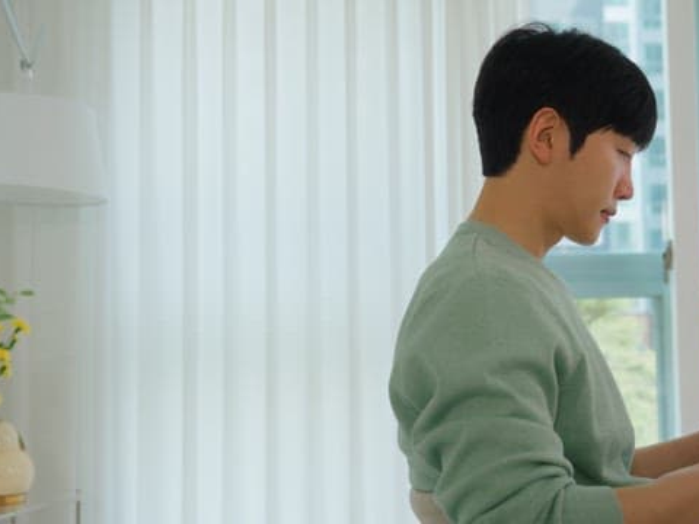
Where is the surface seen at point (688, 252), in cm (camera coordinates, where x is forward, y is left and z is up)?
(269, -85, 2)

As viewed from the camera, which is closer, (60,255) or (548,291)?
(548,291)

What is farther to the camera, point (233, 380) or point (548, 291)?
point (233, 380)

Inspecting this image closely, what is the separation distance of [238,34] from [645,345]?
4.33 feet

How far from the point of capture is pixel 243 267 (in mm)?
2731

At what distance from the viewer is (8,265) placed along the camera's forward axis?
275cm

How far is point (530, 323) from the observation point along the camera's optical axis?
0.97m

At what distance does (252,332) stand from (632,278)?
3.23 ft

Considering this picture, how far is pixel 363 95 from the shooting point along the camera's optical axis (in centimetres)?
274

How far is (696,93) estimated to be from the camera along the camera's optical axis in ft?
8.97

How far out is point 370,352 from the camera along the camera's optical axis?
2.71m

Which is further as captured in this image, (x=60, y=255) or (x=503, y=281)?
(x=60, y=255)

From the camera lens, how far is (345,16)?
9.00 ft

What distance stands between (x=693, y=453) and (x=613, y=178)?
402 millimetres

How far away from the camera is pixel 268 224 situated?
272 centimetres

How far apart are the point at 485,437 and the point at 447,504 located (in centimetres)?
8

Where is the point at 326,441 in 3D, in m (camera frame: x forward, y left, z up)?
(2.70, 0.06, -0.45)

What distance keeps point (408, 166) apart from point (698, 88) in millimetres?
791

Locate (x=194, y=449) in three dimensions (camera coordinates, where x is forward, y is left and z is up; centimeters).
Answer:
(270, 39, -47)

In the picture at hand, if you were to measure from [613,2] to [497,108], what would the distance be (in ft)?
6.17

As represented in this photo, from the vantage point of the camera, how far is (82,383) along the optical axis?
2.72 metres
